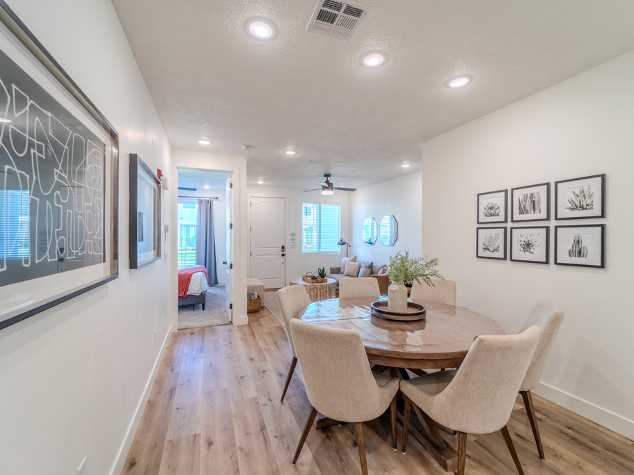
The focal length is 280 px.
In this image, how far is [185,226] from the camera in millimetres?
7420

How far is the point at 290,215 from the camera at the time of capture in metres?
7.21

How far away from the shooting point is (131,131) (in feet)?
6.10

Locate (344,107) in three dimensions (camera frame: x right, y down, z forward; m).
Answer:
(0.25, -1.21, 2.63)

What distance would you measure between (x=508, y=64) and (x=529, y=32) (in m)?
0.31

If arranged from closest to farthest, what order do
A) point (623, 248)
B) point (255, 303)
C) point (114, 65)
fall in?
1. point (114, 65)
2. point (623, 248)
3. point (255, 303)

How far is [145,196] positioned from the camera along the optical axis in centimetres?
213

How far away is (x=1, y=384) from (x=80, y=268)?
1.50 ft

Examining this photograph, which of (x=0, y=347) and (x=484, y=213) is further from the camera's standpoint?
(x=484, y=213)

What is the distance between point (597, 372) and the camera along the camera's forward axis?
2009 millimetres

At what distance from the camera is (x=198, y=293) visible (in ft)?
15.7

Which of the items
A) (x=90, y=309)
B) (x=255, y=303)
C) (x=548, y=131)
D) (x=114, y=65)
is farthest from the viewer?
(x=255, y=303)

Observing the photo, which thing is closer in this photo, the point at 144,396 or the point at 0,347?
the point at 0,347

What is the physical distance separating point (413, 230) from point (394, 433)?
394cm

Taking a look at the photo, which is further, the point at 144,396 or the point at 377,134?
the point at 377,134

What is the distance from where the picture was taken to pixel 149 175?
227 cm

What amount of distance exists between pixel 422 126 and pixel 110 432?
11.5 feet

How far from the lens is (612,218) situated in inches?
76.2

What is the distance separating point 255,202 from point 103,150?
223 inches

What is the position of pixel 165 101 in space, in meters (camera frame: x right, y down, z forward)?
(-1.35, -1.21, 2.56)

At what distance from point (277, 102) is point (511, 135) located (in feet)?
7.02

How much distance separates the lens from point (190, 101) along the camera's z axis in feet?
8.35

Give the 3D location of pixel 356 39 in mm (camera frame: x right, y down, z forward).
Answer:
(243, -1209, 1732)
